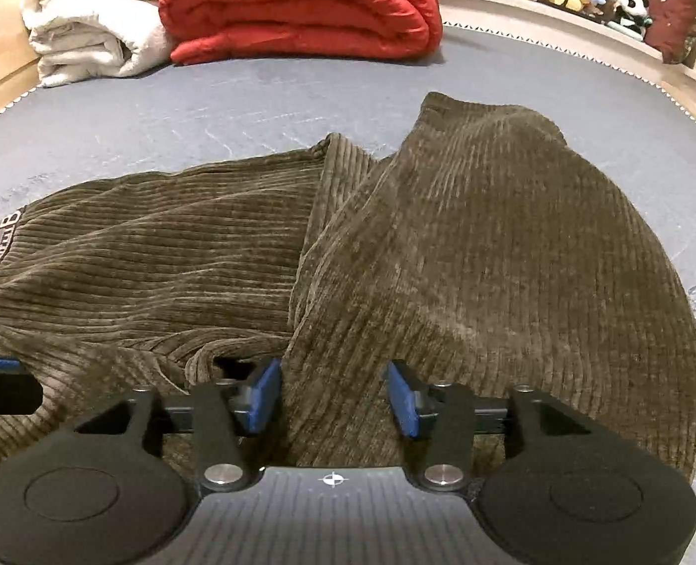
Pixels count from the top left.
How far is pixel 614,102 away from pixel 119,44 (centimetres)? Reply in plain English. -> The estimated distance from pixel 119,44 to pixel 614,102 is 118.6 cm.
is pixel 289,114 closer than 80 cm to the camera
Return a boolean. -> true
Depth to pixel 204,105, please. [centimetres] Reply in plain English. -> Looking through the camera, pixel 204,105 is about 47.7 cm away.
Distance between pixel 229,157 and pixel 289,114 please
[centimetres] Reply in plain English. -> The estimated distance from pixel 289,114 to pixel 229,157 is 12.5 cm.
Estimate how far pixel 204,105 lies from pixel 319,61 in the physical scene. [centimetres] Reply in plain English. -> Taking depth into account, pixel 319,61 and pixel 204,105 are 26.3 cm apart.
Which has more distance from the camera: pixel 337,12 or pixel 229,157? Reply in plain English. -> Given pixel 229,157 and pixel 337,12, the farther one from the lens is pixel 337,12.
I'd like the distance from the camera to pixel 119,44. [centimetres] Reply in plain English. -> The estimated depth of pixel 119,44 from the camera is 67.4 cm.
